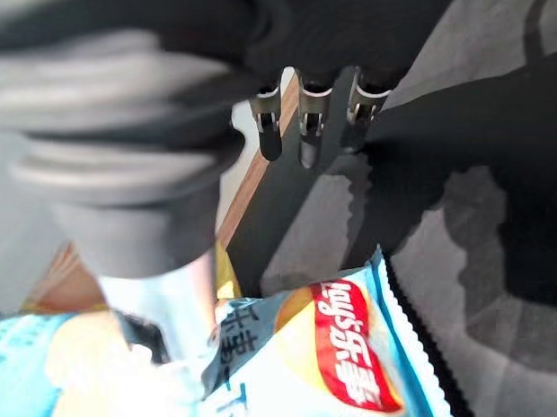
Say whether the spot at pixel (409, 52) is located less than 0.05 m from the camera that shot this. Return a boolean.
False
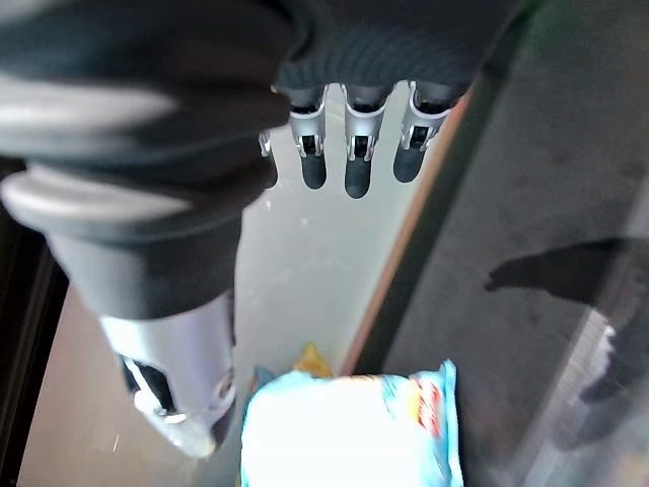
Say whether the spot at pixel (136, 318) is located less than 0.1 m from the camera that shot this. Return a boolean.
True
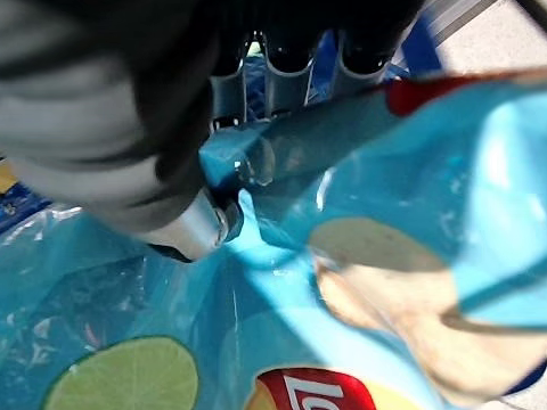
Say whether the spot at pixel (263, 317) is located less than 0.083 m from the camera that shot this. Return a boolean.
False
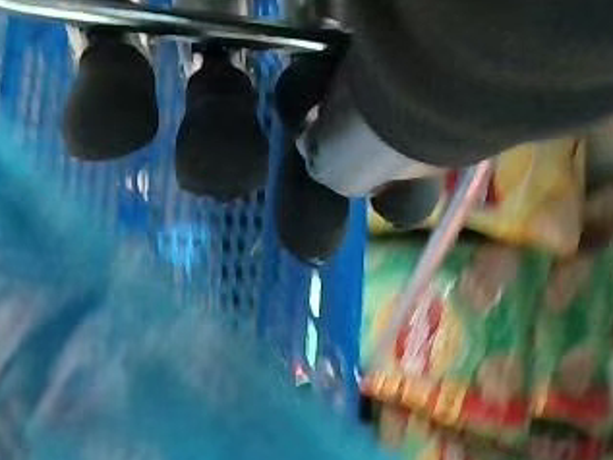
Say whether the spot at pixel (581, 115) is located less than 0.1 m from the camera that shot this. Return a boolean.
True
